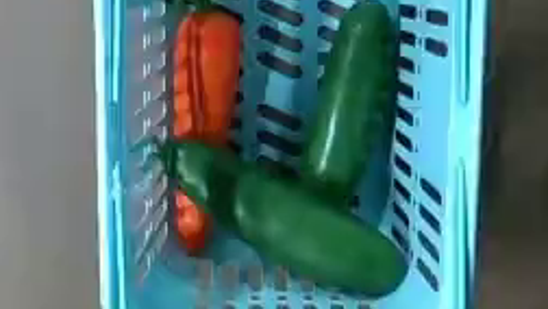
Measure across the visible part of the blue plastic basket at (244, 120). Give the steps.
Physical span ≈ 19.7 cm
Endpoints: (98, 120), (479, 120)
Span in the image = 479 − 98 = 381 px
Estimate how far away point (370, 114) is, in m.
0.540
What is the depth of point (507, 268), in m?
0.607
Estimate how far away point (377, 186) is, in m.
0.584
